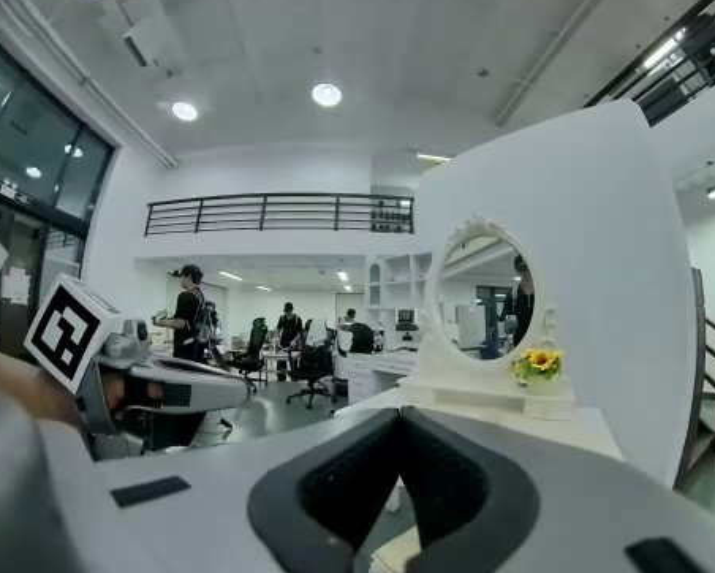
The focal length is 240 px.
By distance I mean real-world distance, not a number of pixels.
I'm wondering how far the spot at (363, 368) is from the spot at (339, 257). 2.55 m
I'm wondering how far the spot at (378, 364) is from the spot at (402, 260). 1.24 m
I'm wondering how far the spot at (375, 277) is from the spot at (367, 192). 2.63 m
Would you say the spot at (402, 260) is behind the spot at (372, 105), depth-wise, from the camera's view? no
